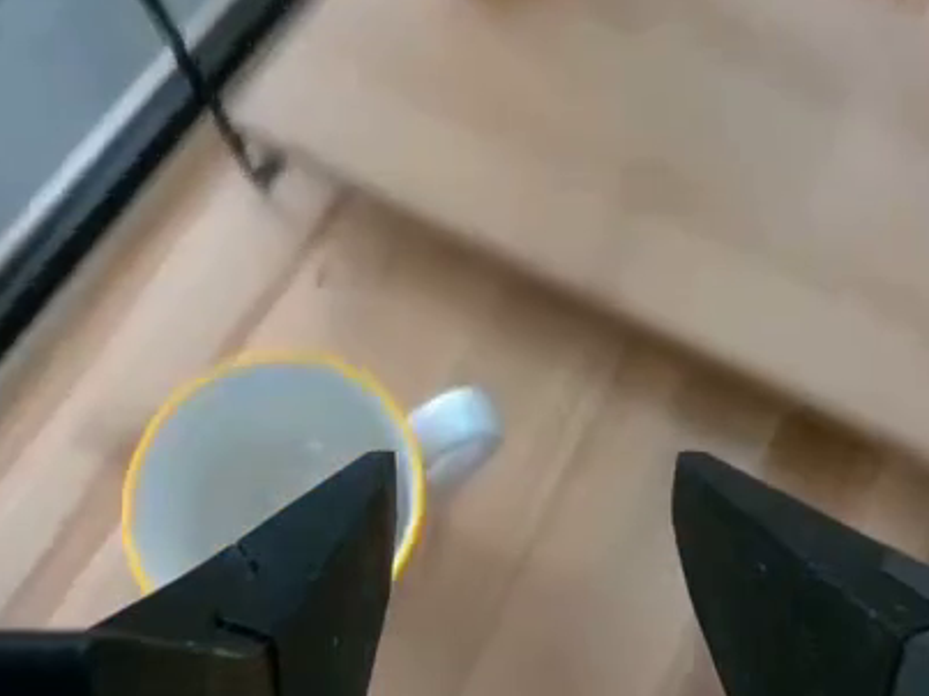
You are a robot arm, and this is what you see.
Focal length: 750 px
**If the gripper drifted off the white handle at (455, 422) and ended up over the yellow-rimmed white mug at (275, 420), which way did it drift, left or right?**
Left.

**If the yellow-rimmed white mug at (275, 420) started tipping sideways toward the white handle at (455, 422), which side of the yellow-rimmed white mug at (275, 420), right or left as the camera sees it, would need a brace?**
Right.

